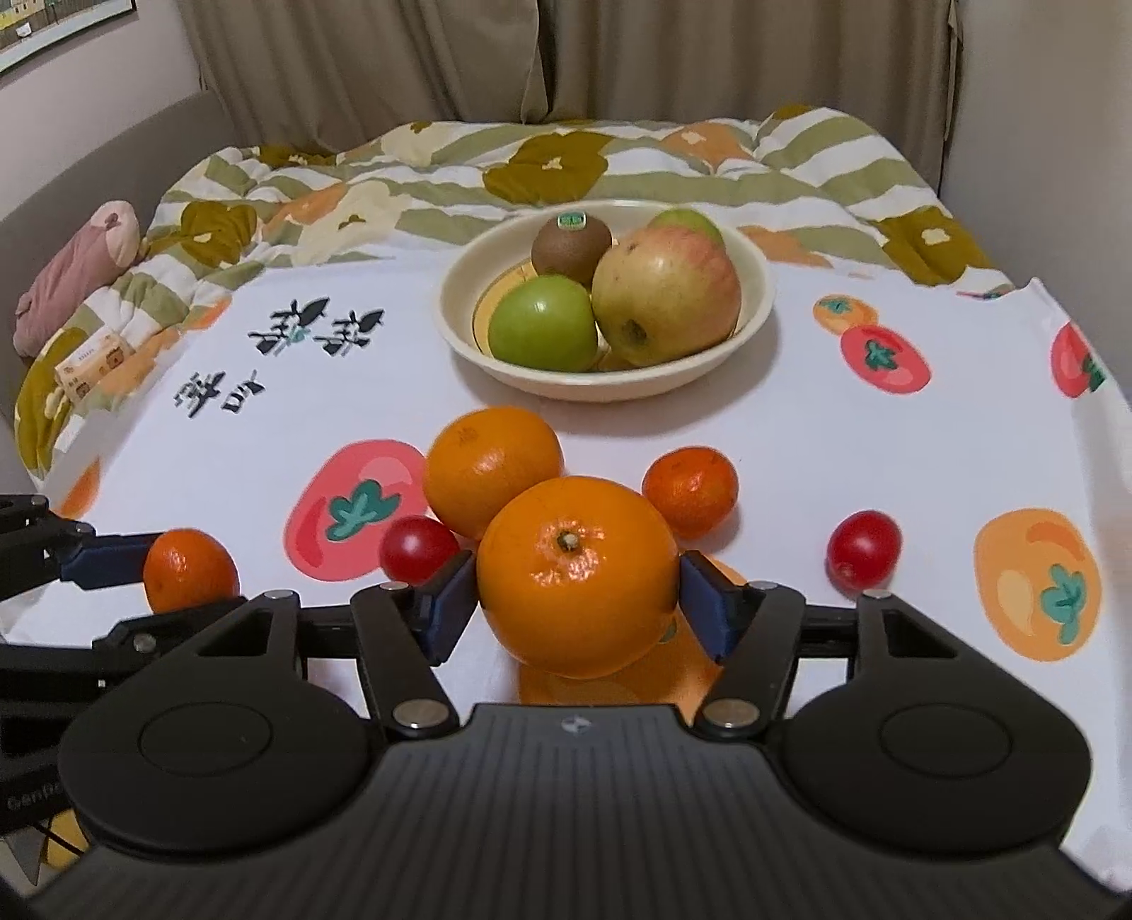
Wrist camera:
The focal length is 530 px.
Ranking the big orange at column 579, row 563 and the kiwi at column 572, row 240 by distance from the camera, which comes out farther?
the kiwi

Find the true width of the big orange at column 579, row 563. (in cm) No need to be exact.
approx. 5cm

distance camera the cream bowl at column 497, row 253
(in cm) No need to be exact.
approx. 34cm

